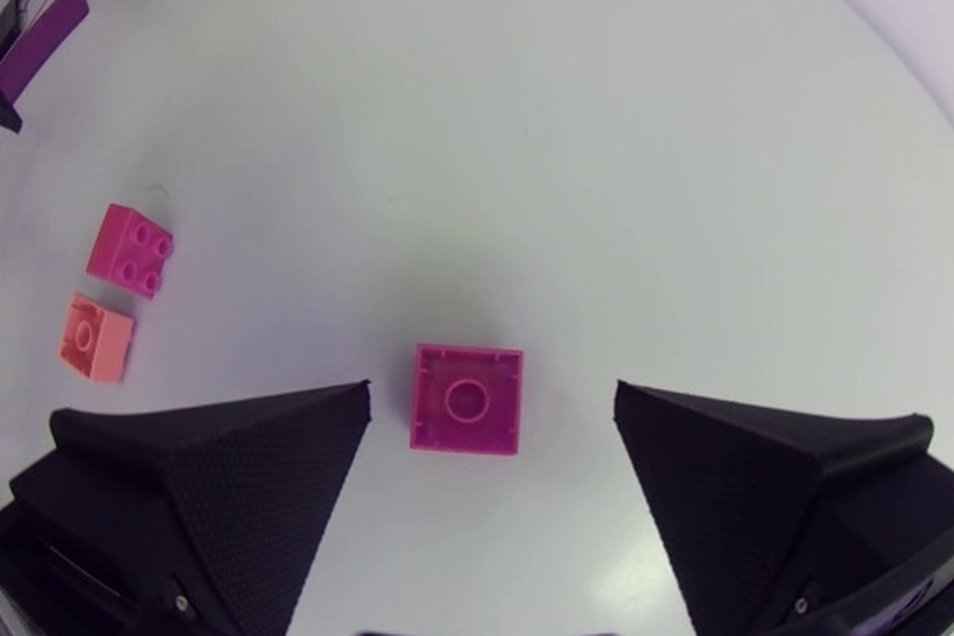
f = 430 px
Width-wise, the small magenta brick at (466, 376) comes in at 1.2 inches.
